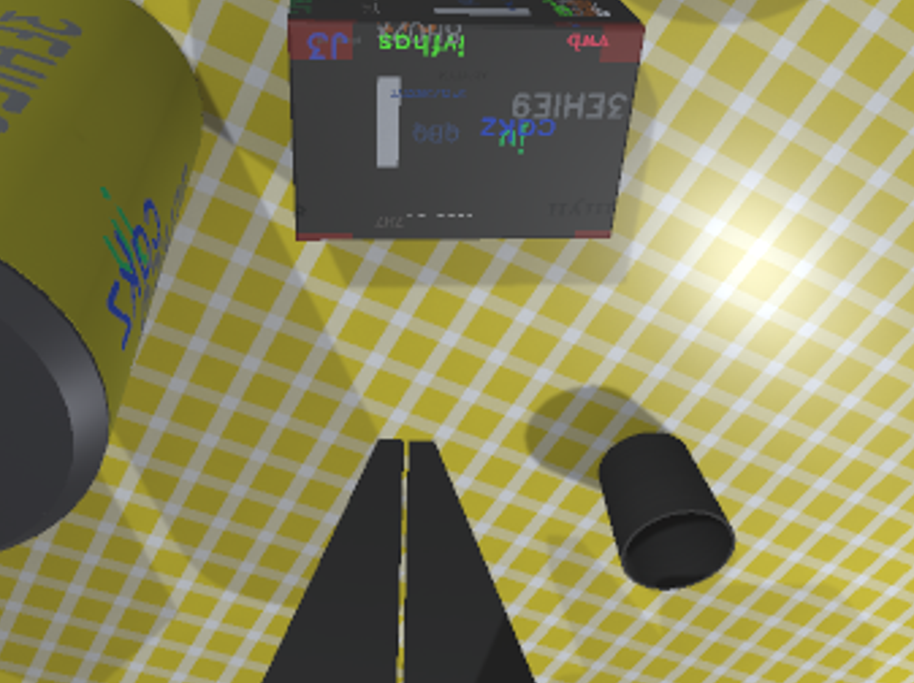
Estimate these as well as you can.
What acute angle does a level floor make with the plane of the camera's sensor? 37°.
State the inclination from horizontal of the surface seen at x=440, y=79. 0°.
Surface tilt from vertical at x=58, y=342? 44°.
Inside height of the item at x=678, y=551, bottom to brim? 33 mm.
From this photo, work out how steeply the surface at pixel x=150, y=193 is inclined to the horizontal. 90°.
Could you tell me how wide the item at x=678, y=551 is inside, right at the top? 34 mm.
